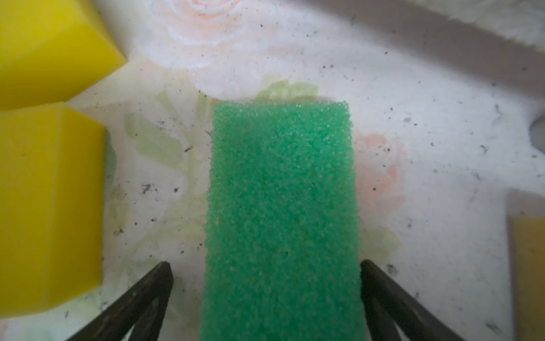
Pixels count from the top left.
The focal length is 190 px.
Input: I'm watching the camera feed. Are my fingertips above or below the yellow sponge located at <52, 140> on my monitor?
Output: Below.
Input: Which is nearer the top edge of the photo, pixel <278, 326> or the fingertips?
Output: The fingertips.
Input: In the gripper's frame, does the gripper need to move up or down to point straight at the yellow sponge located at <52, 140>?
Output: Up.
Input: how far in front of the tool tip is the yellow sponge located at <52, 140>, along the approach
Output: 2.3 cm.
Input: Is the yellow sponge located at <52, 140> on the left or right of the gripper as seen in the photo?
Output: Left.
